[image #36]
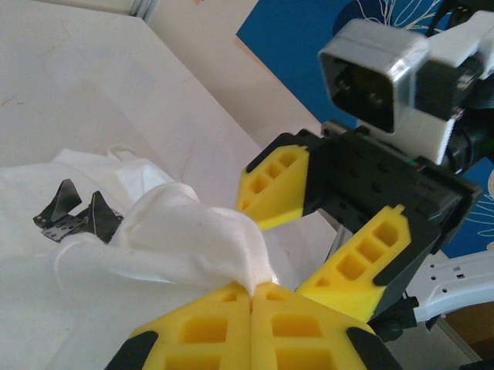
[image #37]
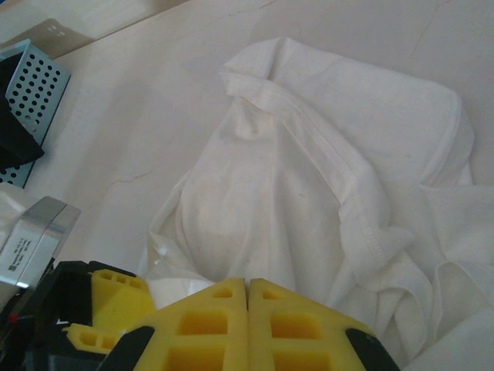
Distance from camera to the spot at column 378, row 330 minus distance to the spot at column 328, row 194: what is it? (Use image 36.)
Taking the spot at column 328, row 194 as the reference, the spot at column 378, row 330 is farther away by 0.180 meters.
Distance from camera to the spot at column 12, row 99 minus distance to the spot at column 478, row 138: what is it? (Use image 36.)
The spot at column 12, row 99 sits deeper in the scene than the spot at column 478, row 138, by 0.181 meters.
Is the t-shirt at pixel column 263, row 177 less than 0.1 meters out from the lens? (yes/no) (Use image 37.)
No.
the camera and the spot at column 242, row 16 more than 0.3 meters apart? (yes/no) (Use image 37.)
Yes.
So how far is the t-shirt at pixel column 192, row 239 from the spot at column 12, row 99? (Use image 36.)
Going straight from the t-shirt at pixel column 192, row 239 to the spot at column 12, row 99 covers 0.408 meters.
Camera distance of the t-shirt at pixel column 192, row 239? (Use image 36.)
The z-distance from the camera to the t-shirt at pixel column 192, row 239 is 0.116 meters.
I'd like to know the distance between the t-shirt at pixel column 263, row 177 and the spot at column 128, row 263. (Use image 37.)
A string stretched from the t-shirt at pixel column 263, row 177 to the spot at column 128, row 263 would measure 0.206 meters.
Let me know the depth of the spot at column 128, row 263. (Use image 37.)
Relative to the camera, the spot at column 128, row 263 sits at a depth of 0.344 meters.
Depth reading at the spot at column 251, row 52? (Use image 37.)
The spot at column 251, row 52 has a depth from the camera of 0.334 meters.
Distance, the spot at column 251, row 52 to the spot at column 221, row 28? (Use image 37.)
A string stretched from the spot at column 251, row 52 to the spot at column 221, row 28 would measure 0.089 meters.
